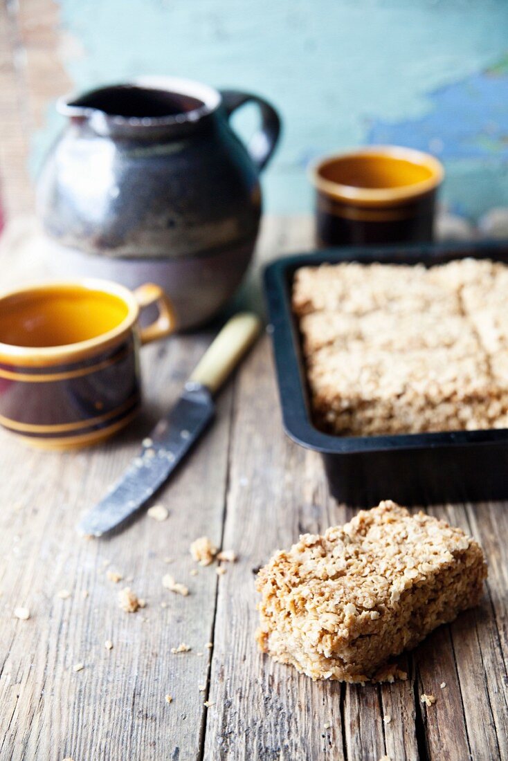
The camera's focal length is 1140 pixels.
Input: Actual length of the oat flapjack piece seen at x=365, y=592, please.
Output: 0.106 meters
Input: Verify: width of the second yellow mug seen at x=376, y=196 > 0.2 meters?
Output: No
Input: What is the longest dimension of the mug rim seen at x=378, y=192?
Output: 0.090 meters
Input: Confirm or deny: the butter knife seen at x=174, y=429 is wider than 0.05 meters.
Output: No
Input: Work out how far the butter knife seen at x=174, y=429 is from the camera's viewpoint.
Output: 0.630 meters
